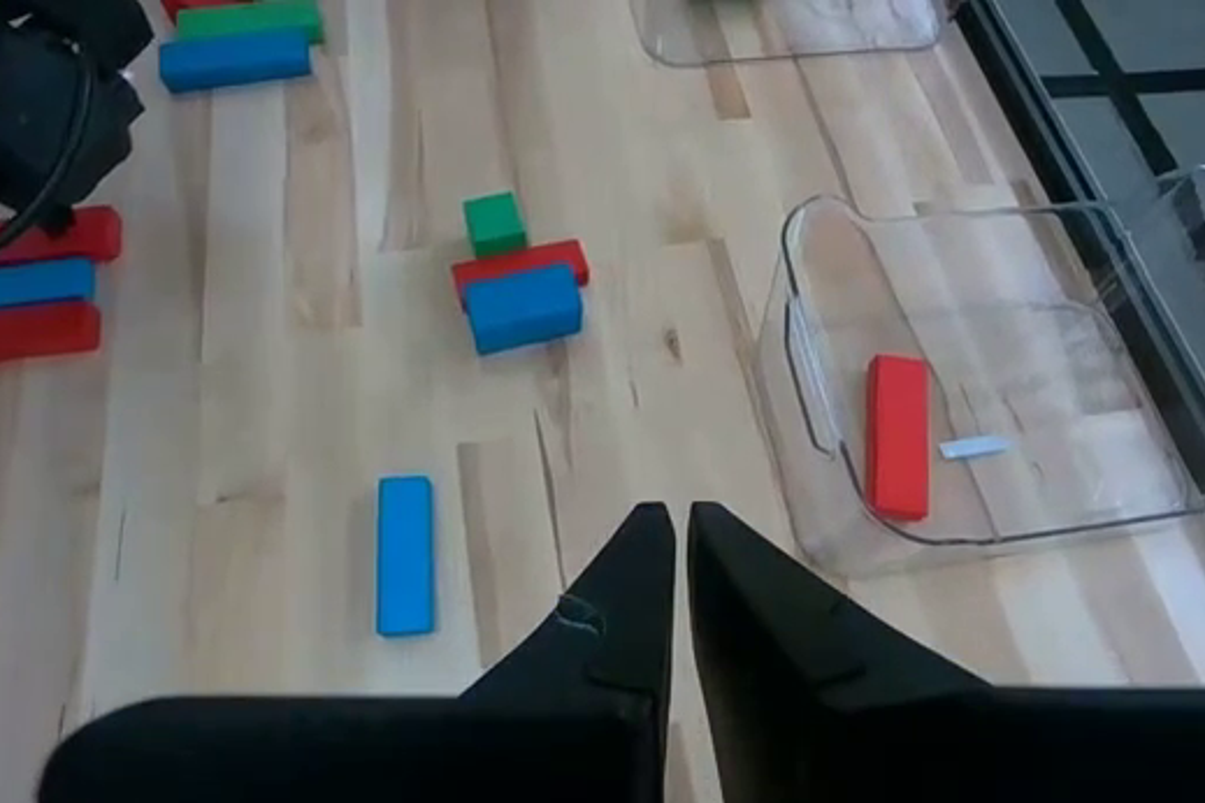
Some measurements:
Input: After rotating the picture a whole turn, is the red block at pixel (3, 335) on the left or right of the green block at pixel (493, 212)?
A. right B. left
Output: B. left
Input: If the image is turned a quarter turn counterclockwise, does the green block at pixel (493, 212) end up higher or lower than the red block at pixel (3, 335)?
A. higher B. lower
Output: A. higher
